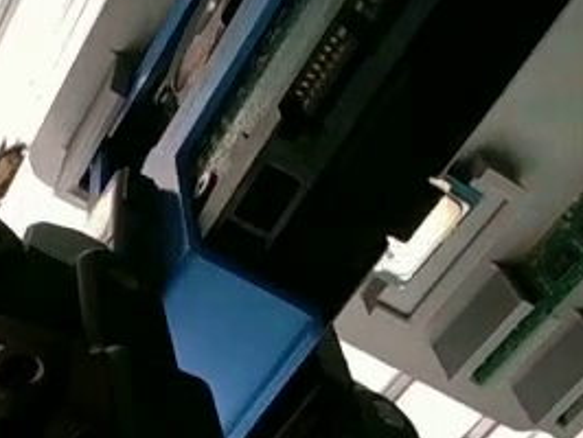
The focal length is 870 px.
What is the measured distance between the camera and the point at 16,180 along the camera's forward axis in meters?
0.273

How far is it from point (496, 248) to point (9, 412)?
0.708 feet

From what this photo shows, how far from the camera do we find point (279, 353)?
0.415ft

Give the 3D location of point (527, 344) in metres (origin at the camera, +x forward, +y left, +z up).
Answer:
(0.282, -0.072, -0.040)

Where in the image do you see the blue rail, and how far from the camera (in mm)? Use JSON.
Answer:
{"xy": [231, 344], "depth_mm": 125}

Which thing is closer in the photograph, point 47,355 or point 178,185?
point 47,355

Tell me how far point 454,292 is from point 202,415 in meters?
0.212

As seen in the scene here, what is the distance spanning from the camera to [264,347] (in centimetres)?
12.6

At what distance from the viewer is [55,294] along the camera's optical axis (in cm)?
11.2

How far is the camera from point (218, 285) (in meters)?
0.121

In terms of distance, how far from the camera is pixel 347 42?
12.2 centimetres

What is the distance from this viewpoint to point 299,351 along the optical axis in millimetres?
126

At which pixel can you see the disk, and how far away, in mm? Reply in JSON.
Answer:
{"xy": [395, 27], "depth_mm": 117}

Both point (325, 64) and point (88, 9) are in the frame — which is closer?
point (325, 64)

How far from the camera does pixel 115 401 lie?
0.085 metres

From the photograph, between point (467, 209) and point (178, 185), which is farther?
point (467, 209)

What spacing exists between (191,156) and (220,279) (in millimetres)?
37

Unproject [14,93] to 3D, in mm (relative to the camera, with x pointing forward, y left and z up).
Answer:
(262, 85, 39)

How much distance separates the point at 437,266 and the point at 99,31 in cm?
12.6
